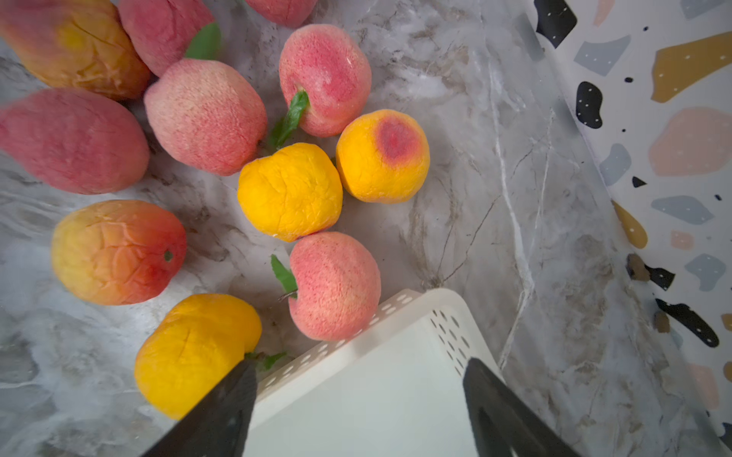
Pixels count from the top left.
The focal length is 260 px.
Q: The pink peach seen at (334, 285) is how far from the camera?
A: Close to 0.162 metres.
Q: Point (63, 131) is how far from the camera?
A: Close to 0.149 metres.
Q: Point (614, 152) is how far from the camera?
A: Close to 0.282 metres.
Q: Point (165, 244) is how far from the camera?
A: Close to 0.172 metres.
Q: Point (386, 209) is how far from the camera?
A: Close to 0.240 metres.
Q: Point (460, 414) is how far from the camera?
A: Close to 0.235 metres.
